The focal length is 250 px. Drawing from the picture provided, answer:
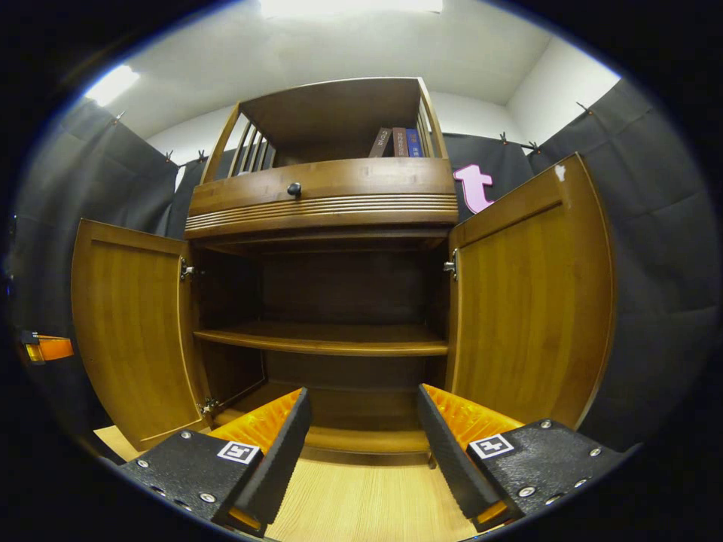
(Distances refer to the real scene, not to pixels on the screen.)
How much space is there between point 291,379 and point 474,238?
828 mm

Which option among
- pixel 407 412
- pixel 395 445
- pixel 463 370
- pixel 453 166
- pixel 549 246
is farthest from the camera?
pixel 453 166

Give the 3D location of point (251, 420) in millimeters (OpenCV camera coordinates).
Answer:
(-57, 87, 93)

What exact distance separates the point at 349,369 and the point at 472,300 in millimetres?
620

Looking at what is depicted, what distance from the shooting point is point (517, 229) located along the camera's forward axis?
0.207 meters

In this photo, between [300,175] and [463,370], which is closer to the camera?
[463,370]

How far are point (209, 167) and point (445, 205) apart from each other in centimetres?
57.3

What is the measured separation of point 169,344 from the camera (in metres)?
0.367

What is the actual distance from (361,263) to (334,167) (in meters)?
0.438

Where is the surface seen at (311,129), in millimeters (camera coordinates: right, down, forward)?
(-193, -631, 780)

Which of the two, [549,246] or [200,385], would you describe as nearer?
[549,246]

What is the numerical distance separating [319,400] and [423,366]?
374 mm

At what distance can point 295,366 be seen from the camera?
0.809 metres

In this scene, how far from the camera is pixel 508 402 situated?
0.188m

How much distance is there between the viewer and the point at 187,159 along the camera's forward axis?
102.7 centimetres

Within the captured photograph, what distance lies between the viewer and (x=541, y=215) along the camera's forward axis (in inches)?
6.51

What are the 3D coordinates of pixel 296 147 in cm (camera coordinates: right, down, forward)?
(-28.4, -61.6, 90.9)

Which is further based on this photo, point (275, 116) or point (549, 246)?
point (275, 116)

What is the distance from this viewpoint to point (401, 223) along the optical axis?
15.60 inches

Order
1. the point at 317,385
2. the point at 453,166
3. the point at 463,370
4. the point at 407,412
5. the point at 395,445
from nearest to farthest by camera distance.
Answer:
the point at 463,370
the point at 395,445
the point at 407,412
the point at 317,385
the point at 453,166

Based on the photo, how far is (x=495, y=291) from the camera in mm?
258

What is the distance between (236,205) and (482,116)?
7.873 feet

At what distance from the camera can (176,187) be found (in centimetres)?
97.6
